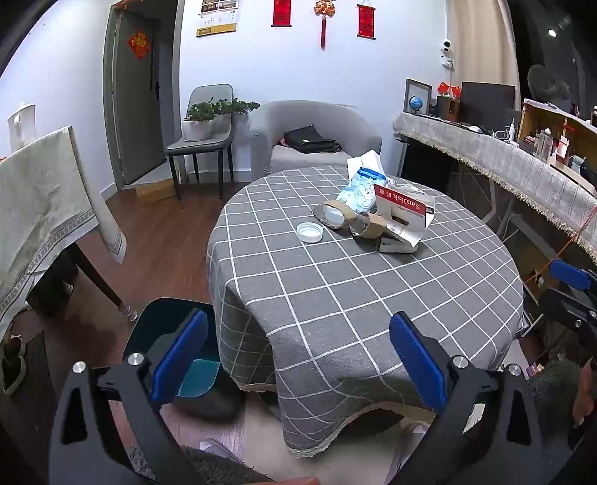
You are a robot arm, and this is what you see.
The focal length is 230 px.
What is the direct line distance between pixel (113, 310) and pixel (417, 237)?
a: 210.6 centimetres
b: 27.9 centimetres
c: 54.7 centimetres
d: 107.4 centimetres
-> d
How far off is pixel (353, 88) from whoever took this picture?
a: 138.0 centimetres
b: 63.4 centimetres
-> a
How far is pixel (443, 254) from me, looking through this camera?
a: 26.1 centimetres
b: 6.8 centimetres
c: 13.3 centimetres
-> a
Depth estimate for pixel (226, 268), please.
a: 6.1 centimetres
b: 9.4 centimetres
c: 22.5 centimetres
d: 14.6 centimetres
-> c
Could you estimate how far pixel (113, 310) is from the camera?
a: 155.9 centimetres
b: 71.8 centimetres
-> b
Given pixel (102, 294) and pixel (417, 237), return the one farther from the camera.
a: pixel (417, 237)
b: pixel (102, 294)
-> b
